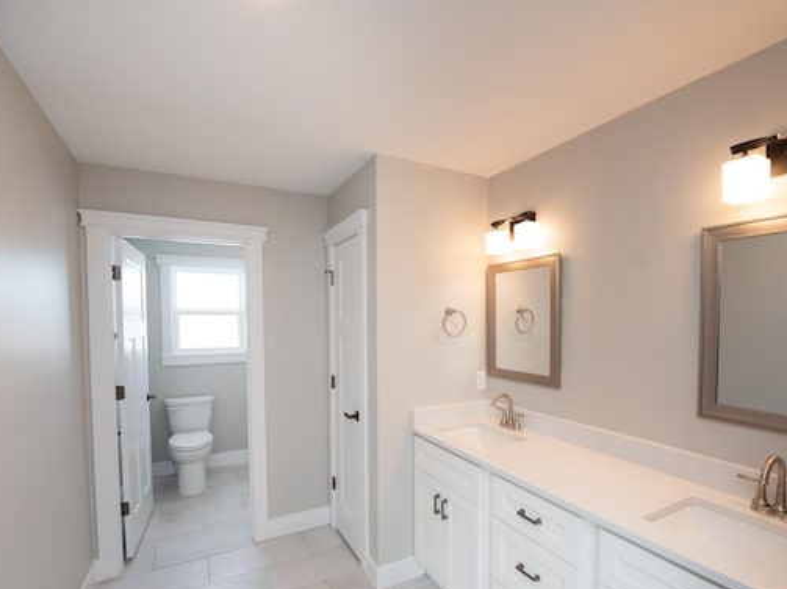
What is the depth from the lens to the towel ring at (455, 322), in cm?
248.0
